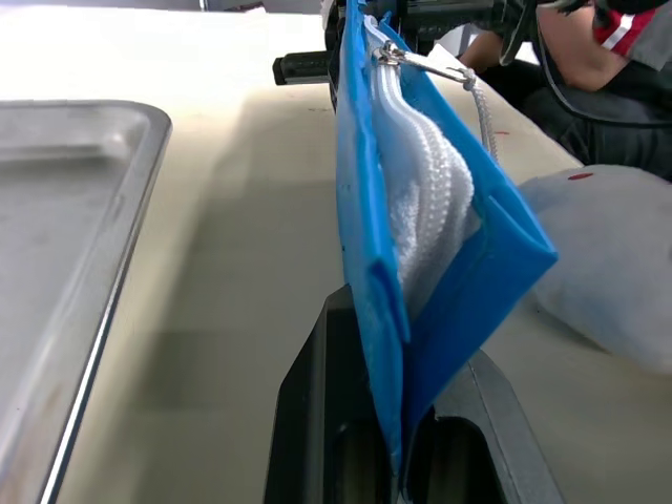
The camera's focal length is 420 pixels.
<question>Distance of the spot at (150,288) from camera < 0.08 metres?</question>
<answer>No.</answer>
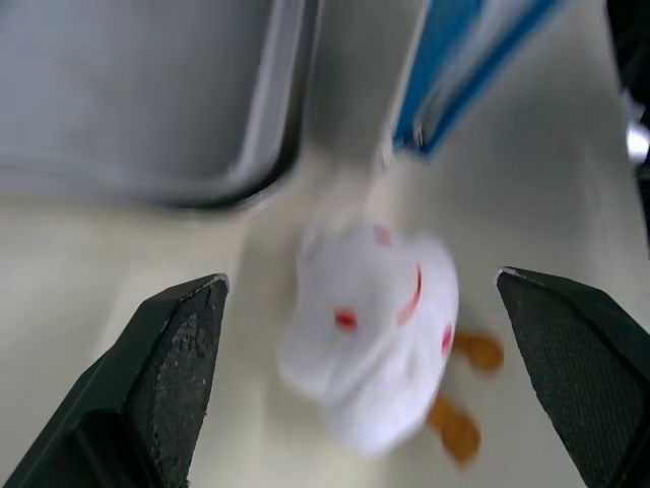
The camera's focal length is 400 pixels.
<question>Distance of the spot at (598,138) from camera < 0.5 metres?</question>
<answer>Yes.</answer>
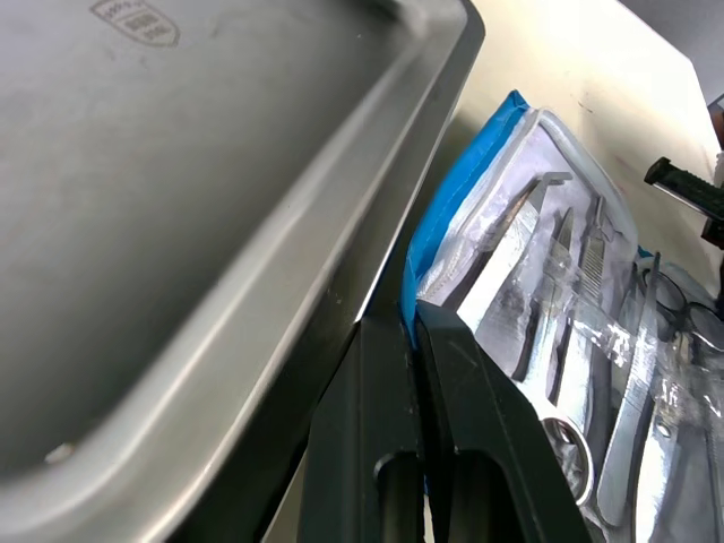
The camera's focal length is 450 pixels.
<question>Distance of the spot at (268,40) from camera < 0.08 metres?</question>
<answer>No.</answer>
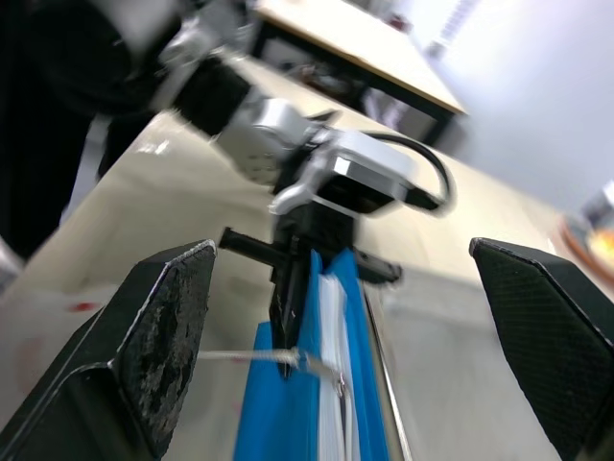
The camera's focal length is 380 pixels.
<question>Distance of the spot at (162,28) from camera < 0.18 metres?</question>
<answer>No.</answer>
